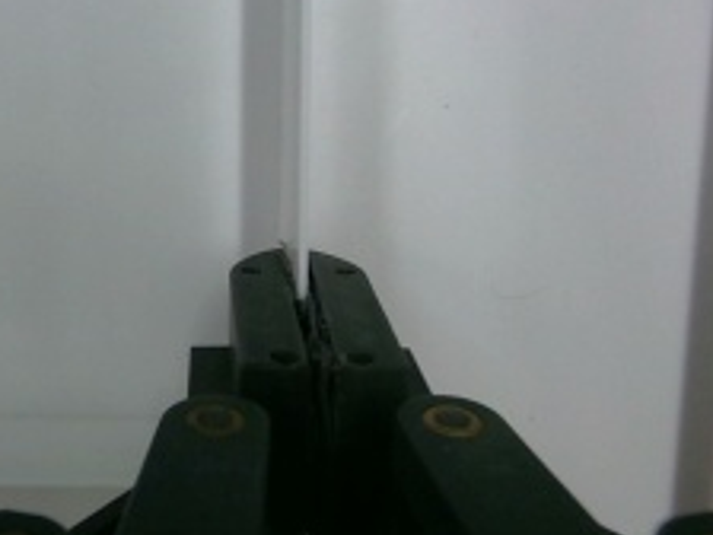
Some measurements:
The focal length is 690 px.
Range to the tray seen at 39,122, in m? 0.181 meters or so.
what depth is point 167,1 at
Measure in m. Roughly 0.185 meters.
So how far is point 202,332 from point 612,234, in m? About 0.121 meters.
